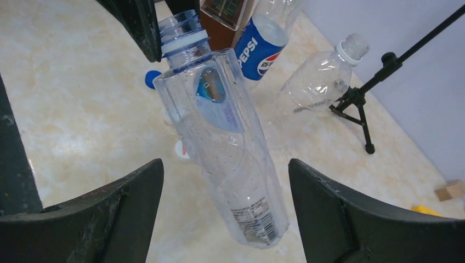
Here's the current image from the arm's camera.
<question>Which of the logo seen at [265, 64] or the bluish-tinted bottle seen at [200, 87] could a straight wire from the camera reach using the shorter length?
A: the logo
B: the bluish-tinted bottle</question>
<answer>B</answer>
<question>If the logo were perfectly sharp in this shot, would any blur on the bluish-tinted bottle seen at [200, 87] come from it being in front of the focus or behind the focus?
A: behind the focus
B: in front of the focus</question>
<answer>B</answer>
